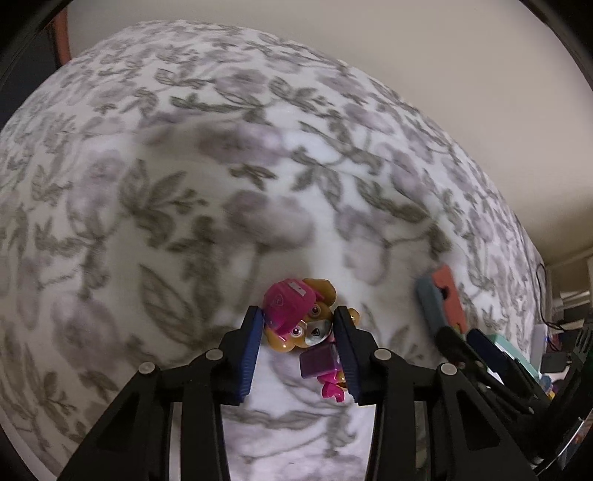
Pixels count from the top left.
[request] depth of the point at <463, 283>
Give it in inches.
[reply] 7.8 in
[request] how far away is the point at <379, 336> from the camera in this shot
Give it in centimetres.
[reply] 15.7 cm
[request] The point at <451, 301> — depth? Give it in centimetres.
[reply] 16.2 cm
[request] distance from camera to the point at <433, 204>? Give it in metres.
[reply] 0.208 m
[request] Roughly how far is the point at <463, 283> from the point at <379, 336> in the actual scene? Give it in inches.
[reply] 5.1 in
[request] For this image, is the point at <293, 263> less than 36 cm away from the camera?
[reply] yes
